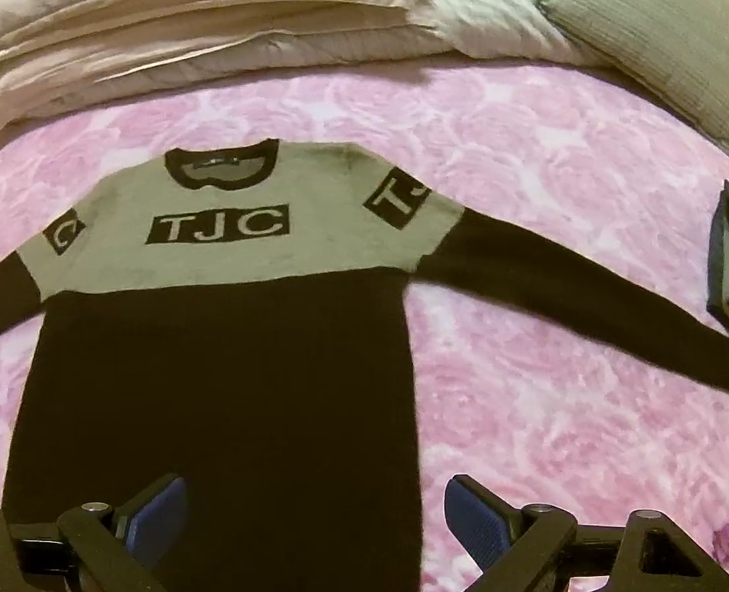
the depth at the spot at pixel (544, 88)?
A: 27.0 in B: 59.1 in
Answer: A: 27.0 in
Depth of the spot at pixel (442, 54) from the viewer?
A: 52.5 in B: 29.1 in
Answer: B: 29.1 in
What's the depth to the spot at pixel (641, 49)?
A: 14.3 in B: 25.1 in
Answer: B: 25.1 in
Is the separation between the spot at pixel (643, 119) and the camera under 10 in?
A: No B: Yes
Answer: A: No
